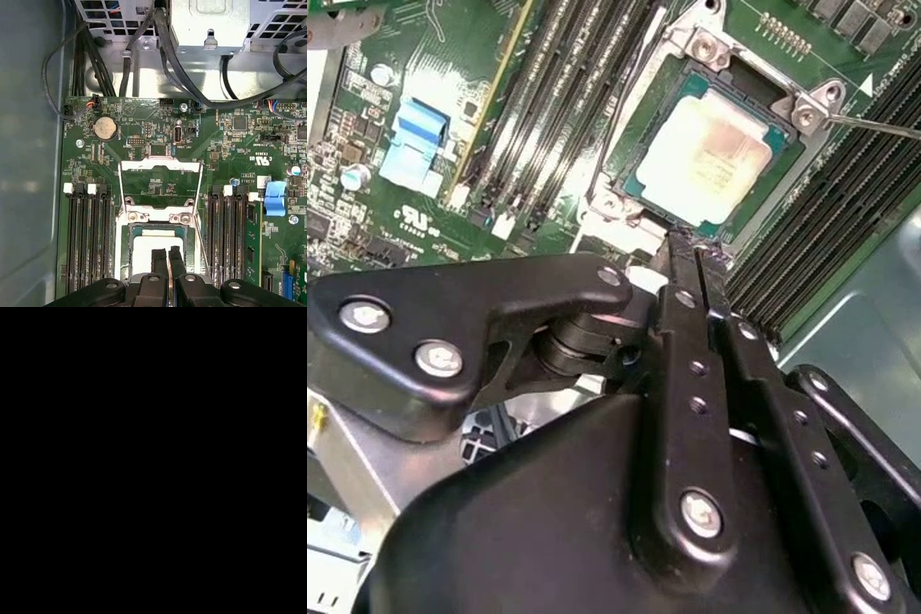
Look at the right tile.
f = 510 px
From the lens, the spot at pixel (897, 370) is about 7in away.
From the viewpoint, the cpu near (703, 159) is farther than the spot at pixel (346, 307) by approximately 5in.
In this image, the depth of the spot at pixel (714, 207) is roughly 8in.
In camera coordinates, the spot at pixel (776, 233) has a depth of 9in.
The distance from the camera to the spot at pixel (618, 243) is 8in.
Measured point to point, the spot at pixel (618, 243) and the cpu near (703, 159) are 2in apart.
The picture puts the spot at pixel (711, 80) at a depth of 7in.
